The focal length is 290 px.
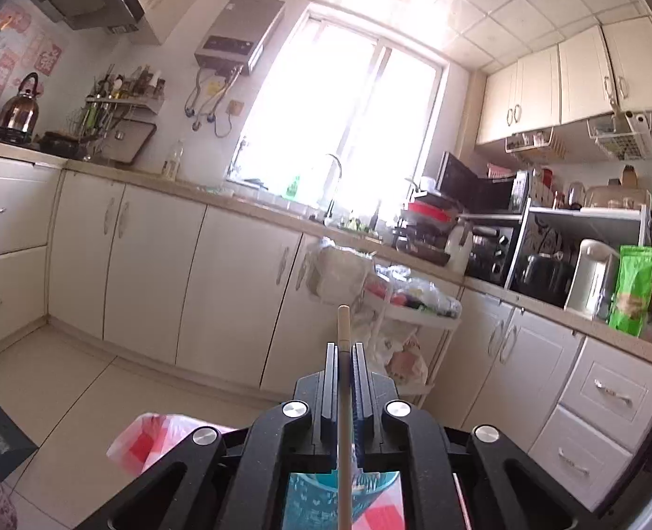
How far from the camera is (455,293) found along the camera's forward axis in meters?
1.287

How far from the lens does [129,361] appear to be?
1046 mm

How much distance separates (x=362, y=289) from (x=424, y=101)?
63.98 inches

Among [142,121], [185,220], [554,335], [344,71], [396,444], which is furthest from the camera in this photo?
[344,71]

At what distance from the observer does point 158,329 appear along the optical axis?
3.441 feet

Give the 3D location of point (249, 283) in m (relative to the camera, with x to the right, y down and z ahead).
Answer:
(-0.296, 0.069, 1.090)

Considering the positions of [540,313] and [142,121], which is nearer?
[540,313]

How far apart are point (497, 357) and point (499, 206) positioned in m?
0.955

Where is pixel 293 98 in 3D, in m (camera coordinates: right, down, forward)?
(-0.214, -1.033, 1.585)

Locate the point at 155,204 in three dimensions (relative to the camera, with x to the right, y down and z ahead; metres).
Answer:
(-0.670, -0.244, 0.982)

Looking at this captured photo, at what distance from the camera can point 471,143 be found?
174.4 centimetres

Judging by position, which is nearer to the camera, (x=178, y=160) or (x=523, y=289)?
(x=523, y=289)

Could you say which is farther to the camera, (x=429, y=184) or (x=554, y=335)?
(x=429, y=184)

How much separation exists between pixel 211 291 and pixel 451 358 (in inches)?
42.08

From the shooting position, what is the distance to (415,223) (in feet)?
4.834

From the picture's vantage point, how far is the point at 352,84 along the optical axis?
1.664m

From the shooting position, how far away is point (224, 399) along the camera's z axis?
1092 mm

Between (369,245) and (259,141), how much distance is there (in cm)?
96.1

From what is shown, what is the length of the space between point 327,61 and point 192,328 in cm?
180.8

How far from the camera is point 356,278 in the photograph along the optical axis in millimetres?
1007

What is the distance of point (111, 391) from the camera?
0.824m

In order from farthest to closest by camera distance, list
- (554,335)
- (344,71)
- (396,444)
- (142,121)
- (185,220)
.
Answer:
1. (344,71)
2. (142,121)
3. (185,220)
4. (554,335)
5. (396,444)

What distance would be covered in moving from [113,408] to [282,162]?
149.9 cm
